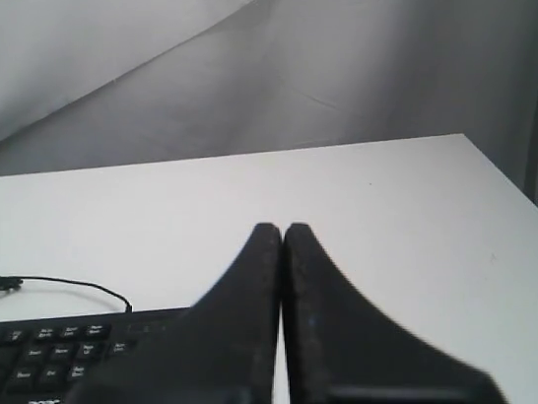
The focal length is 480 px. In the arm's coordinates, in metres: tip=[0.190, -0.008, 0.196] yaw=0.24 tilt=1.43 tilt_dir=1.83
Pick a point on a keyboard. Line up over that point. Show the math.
Keyboard: at (28, 362)
Where the gripper would land: below the image
Offset right in the image ≈ -0.197 m
Offset up in the image ≈ 0.150 m
Image right, in the arm's axes = (cos(yaw), sin(yaw)) = (cos(0.24), sin(0.24)) = (0.971, 0.238)
Image up, in the arm's axes = (-sin(yaw), cos(yaw)) = (-0.238, 0.971)
Move = offset right · image right + offset up · image up = -0.197 · (0.971, 0.238) + 0.150 · (-0.238, 0.971) = (-0.227, 0.099) m
Goal = tip + move = (0.190, -0.008) + (-0.227, 0.099) = (-0.037, 0.091) m
Distance to move = √((-0.227)² + 0.099²) = 0.248 m
Lined up before moving (within 0.02 m)? 0.248 ≥ 0.02, so no
